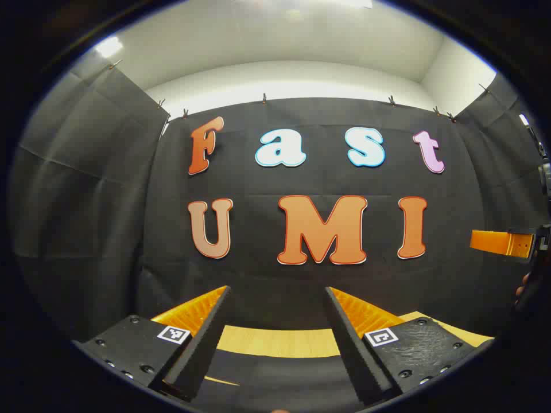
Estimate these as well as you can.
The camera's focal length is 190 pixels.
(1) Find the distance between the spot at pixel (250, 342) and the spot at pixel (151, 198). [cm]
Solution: 96.1cm
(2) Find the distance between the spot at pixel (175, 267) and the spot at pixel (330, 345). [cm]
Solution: 82.9cm
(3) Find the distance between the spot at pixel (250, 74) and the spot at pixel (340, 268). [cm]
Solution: 157.4cm
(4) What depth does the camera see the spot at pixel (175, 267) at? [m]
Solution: 0.792m
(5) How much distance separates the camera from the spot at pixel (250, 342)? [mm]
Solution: 538mm
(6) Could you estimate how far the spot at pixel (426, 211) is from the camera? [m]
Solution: 0.583m
